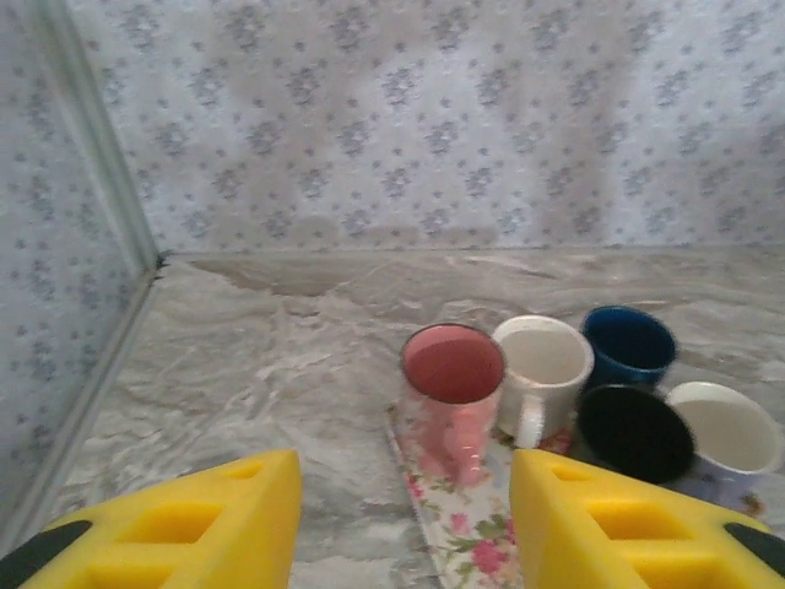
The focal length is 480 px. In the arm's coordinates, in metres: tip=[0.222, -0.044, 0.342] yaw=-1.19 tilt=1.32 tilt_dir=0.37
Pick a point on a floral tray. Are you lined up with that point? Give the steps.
Floral tray: pixel (464, 522)
Spot straight below the gripper: below the picture
Gap right in the picture ≈ 0.059 m
Gap up in the picture ≈ 0.143 m
Picture right, in the arm's axes = (cos(yaw), sin(yaw)) = (cos(-1.19), sin(-1.19)) = (0.372, -0.928)
Picture up, in the arm's axes = (-sin(yaw), cos(yaw)) = (0.928, 0.372)
Move = gap right * picture right + gap up * picture up = 0.059 * (0.372, -0.928) + 0.143 * (0.928, 0.372) = (0.155, -0.002) m
Goal = tip + move = (0.222, -0.044) + (0.155, -0.002) = (0.377, -0.046) m
Length of the move = sqrt(0.155^2 + (-0.002)^2) = 0.155 m
Lined up (within 0.02 m)? 0.155 >= 0.02, so no
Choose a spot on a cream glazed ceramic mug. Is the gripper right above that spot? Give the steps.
Cream glazed ceramic mug: pixel (548, 356)
Spot straight below the gripper: below the picture
Gap right in the picture ≈ 0.149 m
Gap up in the picture ≈ 0.281 m
Picture right, in the arm's axes = (cos(yaw), sin(yaw)) = (cos(-1.19), sin(-1.19)) = (0.372, -0.928)
Picture up, in the arm's axes = (-sin(yaw), cos(yaw)) = (0.928, 0.372)
Move = gap right * picture right + gap up * picture up = 0.149 * (0.372, -0.928) + 0.281 * (0.928, 0.372) = (0.316, -0.034) m
Goal = tip + move = (0.222, -0.044) + (0.316, -0.034) = (0.538, -0.078) m
Length of the move = sqrt(0.316^2 + (-0.034)^2) = 0.318 m
Lined up (within 0.02 m)? 0.318 >= 0.02, so no
